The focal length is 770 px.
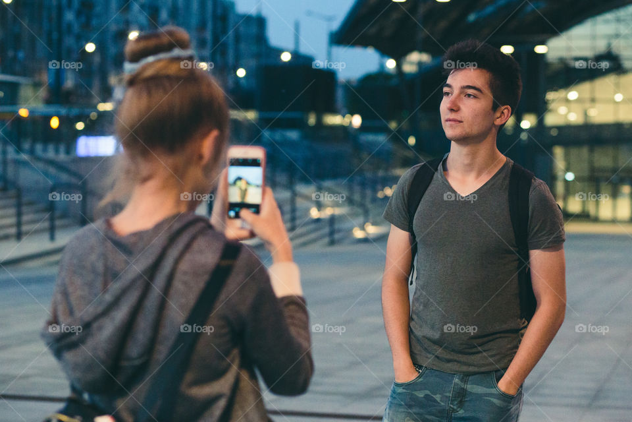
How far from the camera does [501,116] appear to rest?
8.99 ft

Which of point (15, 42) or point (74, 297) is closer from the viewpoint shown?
point (74, 297)

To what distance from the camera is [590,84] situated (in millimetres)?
34281

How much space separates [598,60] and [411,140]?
11.7 meters

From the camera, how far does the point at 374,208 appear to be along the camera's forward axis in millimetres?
22953

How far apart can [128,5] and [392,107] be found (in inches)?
842

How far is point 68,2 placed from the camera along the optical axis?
28781 mm

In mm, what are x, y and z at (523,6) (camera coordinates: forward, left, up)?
(33188, -8918, 8776)

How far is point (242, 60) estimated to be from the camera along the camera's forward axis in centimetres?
5747

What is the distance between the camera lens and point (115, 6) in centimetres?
4662

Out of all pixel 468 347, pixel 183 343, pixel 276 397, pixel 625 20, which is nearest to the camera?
pixel 183 343

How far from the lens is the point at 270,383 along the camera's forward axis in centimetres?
165

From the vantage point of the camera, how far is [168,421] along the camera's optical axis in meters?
1.56

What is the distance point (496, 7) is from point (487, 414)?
33.7 m

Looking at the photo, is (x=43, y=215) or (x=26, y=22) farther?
(x=26, y=22)

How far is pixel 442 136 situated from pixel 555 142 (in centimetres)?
673

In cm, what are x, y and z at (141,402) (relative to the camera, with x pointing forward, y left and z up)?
(157, 35, -39)

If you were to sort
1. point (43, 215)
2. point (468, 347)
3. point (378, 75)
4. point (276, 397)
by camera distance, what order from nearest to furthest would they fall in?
point (468, 347), point (276, 397), point (43, 215), point (378, 75)

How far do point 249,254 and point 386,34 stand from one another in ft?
129

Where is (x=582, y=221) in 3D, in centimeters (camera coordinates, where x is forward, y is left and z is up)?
(3244, -1117, -46)

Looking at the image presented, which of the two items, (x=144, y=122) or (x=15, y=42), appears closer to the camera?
(x=144, y=122)

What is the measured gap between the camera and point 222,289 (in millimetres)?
1534

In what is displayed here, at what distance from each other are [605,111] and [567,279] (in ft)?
77.0
